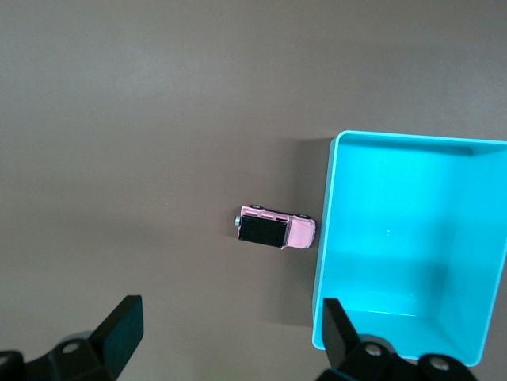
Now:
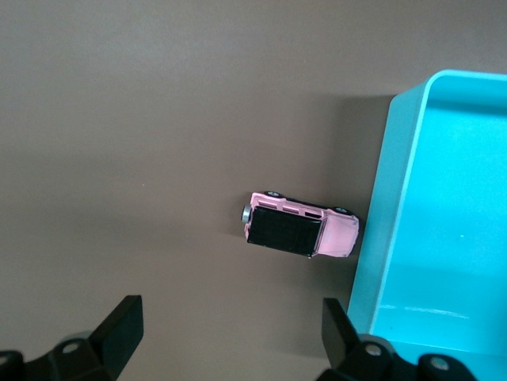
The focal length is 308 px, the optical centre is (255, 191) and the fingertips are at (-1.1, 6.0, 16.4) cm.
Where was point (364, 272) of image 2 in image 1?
[319, 259]
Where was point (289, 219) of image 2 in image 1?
[265, 223]
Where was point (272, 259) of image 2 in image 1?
[257, 251]
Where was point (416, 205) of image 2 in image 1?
[349, 211]
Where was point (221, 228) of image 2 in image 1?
[221, 231]
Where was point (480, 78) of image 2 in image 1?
[371, 134]
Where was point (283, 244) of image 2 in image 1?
[262, 239]
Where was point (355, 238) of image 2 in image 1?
[313, 235]
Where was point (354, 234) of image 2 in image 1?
[311, 232]
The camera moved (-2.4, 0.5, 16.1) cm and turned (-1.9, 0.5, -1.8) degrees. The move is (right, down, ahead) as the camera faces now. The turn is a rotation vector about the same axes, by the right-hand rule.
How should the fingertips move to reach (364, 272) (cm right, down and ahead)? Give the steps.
Match in image 1: (319, 259)
Lens distortion: small
Corrected for the turn = (319, 259) rotated by (1.9, -0.5, 1.8) degrees = (314, 250)
Parallax in x = 314 - 364 = -50 px
Pixels from centre = 314 - 255 = 59 px
Depth = (focal length * move right - pixels from centre * move ahead) / parallax = (308 * (-2.4) - 59 * 16.1) / (-50) = (-739.2 - 949.9) / (-50) = -1689.1 / (-50) = 33.8 cm
Right of the camera = (x - centre x) * depth / focal length = (364 - 255) * 33.8 / 308 = 12.0 cm
Down from the camera = (y - centre y) * depth / focal length = (272 - 191) * 33.8 / 308 = 8.9 cm
Offset = (right, down, depth) - fingertips = (12.0, 8.9, 33.8) - (-1.1, 6.0, 16.4) = (13.1, 2.9, 17.4) cm
Between the fingers? no
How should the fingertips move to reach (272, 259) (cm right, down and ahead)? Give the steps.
Match in image 1: (257, 251)
Lens distortion: small
Corrected for the turn = (257, 251) rotated by (1.9, -0.5, 1.8) degrees = (253, 240)
Parallax in x = 253 - 272 = -19 px
Pixels from centre = 253 - 255 = -2 px
Depth = (focal length * move right - pixels from centre * move ahead) / parallax = (308 * (-2.4) - (-2) * 16.1) / (-19) = (-739.2 - (-32.2)) / (-19) = -707 / (-19) = 37.2 cm
Right of the camera = (x - centre x) * depth / focal length = (272 - 255) * 37.2 / 308 = 2.1 cm
Down from the camera = (y - centre y) * depth / focal length = (259 - 191) * 37.2 / 308 = 8.2 cm
Offset = (right, down, depth) - fingertips = (2.1, 8.2, 37.2) - (-1.1, 6.0, 16.4) = (3.2, 2.2, 20.8) cm
Between the fingers? no
